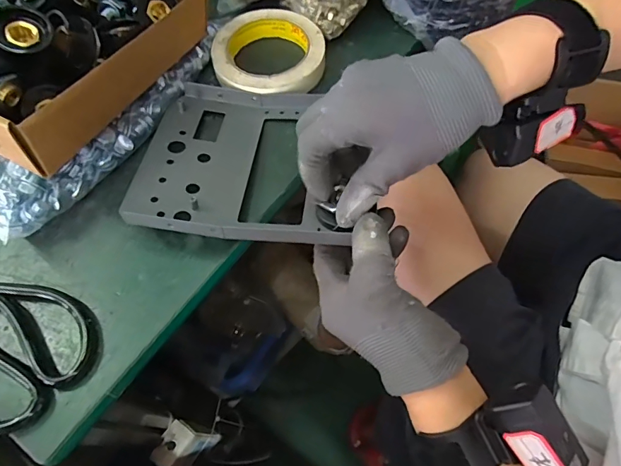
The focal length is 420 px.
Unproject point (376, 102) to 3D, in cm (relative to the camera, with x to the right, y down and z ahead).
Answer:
(3.7, -7.3, 23.8)

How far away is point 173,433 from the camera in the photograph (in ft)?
1.57

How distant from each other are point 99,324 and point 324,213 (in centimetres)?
18.0

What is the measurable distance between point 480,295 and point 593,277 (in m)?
0.13

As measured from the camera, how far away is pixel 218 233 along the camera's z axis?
0.30 m

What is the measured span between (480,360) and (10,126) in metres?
0.38

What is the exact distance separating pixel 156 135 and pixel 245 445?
2.468 feet

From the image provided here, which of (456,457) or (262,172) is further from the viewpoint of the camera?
(262,172)

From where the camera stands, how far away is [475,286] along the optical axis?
1.275 feet

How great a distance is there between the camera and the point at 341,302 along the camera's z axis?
278mm

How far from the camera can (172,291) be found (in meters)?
0.32

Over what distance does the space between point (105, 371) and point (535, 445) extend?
0.903 ft

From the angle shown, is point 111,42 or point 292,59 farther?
point 292,59

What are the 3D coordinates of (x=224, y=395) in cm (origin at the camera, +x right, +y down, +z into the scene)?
(-17.4, 32.8, 83.9)

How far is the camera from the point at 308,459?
2.995 feet

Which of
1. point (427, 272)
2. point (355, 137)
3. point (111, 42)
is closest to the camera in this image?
point (355, 137)

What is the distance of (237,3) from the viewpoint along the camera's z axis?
44.5cm

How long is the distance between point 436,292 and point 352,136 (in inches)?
7.69

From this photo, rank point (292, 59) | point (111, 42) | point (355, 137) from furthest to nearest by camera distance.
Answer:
point (292, 59) → point (111, 42) → point (355, 137)

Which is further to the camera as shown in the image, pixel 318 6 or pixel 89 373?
pixel 318 6

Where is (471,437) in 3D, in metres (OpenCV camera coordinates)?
(0.101, 0.128, 0.262)

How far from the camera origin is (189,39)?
0.39 metres

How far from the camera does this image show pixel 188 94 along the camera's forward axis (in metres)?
0.38
